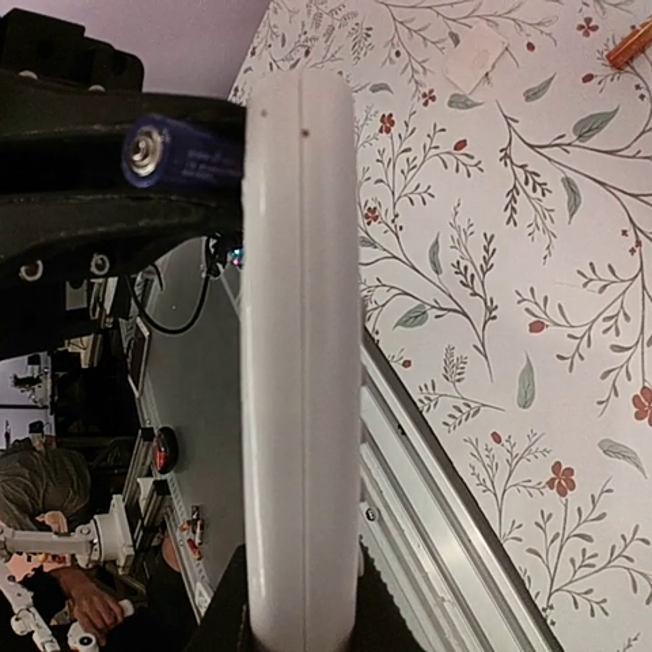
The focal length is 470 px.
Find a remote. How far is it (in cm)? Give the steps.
Position in the image: (300, 340)
Edge pixels: (241, 360), (360, 360)
Span in the image = 360 - 241 = 119 px
Real span ~ 1.6 cm
Distance = focal length * real span / span in the image = 470 * 1.6 / 119 = 6.3 cm
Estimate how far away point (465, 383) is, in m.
0.275
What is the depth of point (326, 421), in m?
0.059
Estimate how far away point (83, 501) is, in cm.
249.8
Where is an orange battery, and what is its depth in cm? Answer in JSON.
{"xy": [637, 40], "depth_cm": 16.6}
